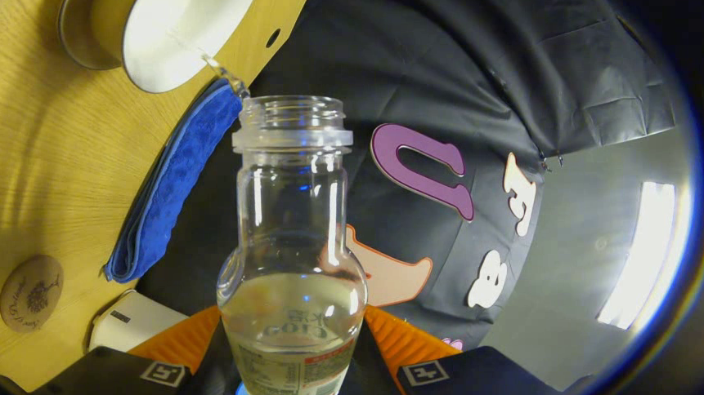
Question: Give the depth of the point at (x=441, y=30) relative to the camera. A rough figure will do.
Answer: Somewhere near 21 inches.

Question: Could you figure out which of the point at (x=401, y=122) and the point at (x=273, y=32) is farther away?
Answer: Looks like the point at (x=401, y=122).

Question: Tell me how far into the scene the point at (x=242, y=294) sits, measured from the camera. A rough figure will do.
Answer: About 3 inches from the camera.

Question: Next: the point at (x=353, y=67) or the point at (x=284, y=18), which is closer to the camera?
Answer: The nearer one is the point at (x=284, y=18).

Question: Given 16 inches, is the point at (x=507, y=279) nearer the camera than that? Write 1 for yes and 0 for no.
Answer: 0

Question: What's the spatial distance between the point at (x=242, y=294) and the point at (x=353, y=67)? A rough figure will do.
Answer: Roughly 25 inches.

